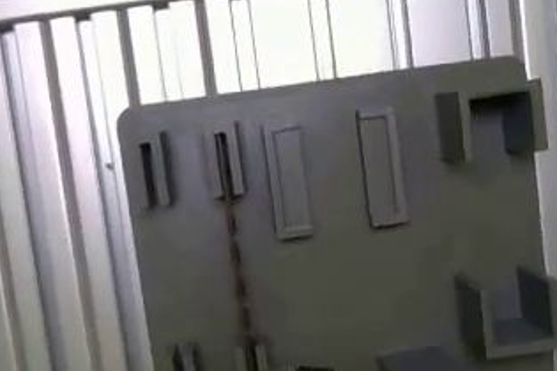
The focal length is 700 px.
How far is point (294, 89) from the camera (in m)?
0.348
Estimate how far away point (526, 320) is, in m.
0.351
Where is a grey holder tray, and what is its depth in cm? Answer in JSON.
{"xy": [377, 191], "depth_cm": 34.6}
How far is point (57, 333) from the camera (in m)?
0.369
